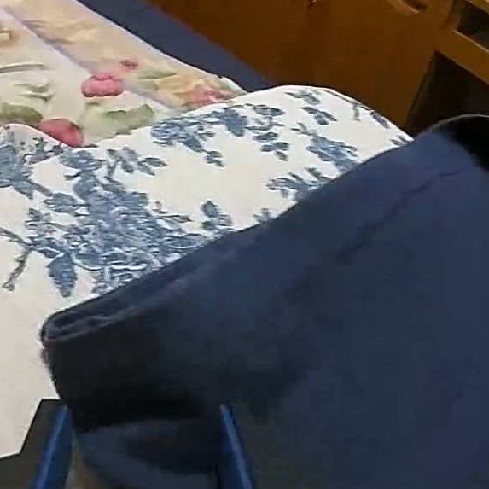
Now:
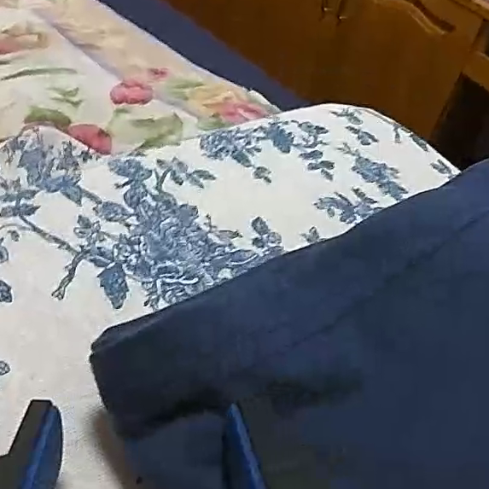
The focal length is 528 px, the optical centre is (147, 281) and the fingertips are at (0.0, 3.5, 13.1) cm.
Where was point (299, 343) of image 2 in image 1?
[252, 325]
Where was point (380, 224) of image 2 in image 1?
[322, 199]
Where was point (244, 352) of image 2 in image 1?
[196, 336]
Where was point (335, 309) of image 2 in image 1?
[285, 288]
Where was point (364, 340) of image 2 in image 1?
[317, 320]
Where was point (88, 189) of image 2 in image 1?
[39, 183]
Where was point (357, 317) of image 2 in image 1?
[307, 297]
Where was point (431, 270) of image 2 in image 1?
[380, 244]
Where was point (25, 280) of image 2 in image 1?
out of view
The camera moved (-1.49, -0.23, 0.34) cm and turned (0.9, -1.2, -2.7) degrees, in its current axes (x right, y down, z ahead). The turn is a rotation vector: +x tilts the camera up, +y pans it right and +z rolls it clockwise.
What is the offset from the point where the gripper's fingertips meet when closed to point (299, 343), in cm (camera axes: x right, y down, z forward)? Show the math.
In image 1: (252, 325)
Lens distortion: too large to triangulate
Depth ≈ 13.9 cm
Right of the camera = (x − centre x) × depth / focal length = (299 − 147) × 13.9 / 528 = 4.0 cm
Down from the camera = (y − centre y) × depth / focal length = (343 − 281) × 13.9 / 528 = 1.6 cm
From the fingertips = (right, down, depth) − fingertips = (4.0, 1.6, 13.9) − (0.0, 3.5, 13.1) = (4.0, -1.9, 0.8) cm
Would the fingertips close on that exact spot? maybe
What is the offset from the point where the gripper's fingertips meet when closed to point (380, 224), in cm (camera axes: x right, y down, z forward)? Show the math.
In image 1: (322, 199)
Lens distortion: too large to triangulate
Depth ≈ 16.4 cm
Right of the camera ≈ 7.8 cm
Down from the camera ≈ -1.9 cm
From the fingertips = (right, down, depth) − fingertips = (7.8, -1.9, 16.4) − (0.0, 3.5, 13.1) = (7.8, -5.4, 3.3) cm
Would the fingertips close on that exact spot? no
